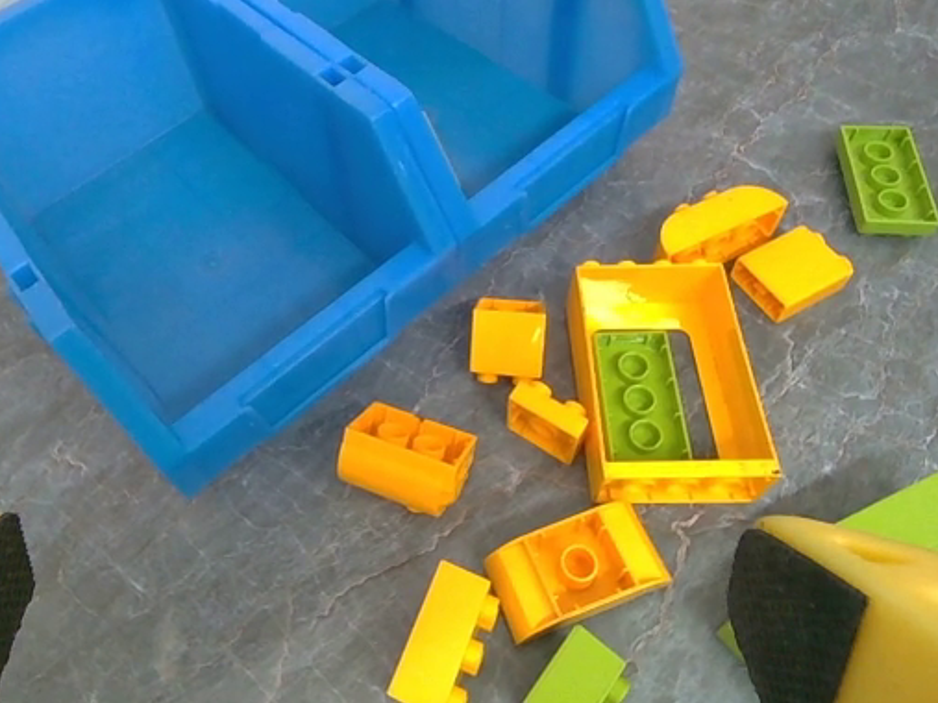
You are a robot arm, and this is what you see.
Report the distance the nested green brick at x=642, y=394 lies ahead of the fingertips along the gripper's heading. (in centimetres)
19.3 centimeters
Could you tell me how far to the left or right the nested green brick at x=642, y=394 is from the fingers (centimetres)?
11.4 centimeters right
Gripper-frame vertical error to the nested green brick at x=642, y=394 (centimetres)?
10.9 centimeters down
